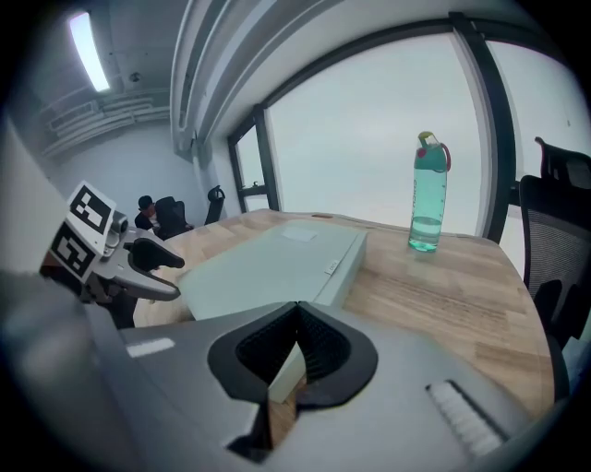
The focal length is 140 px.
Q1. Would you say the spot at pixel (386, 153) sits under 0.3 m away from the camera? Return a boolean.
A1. False

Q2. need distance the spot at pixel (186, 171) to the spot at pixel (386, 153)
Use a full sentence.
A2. The spot at pixel (186, 171) and the spot at pixel (386, 153) sit about 3.10 m from each other.

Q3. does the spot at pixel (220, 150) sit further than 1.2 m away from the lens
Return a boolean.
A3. True

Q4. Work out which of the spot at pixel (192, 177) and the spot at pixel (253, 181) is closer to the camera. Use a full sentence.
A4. Comparing how far the spot at pixel (192, 177) and the spot at pixel (253, 181) are from the camera, the nearer is the spot at pixel (253, 181).

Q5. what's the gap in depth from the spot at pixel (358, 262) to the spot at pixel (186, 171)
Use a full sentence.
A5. The spot at pixel (186, 171) is more remote from the camera than the spot at pixel (358, 262) by 1.87 m.

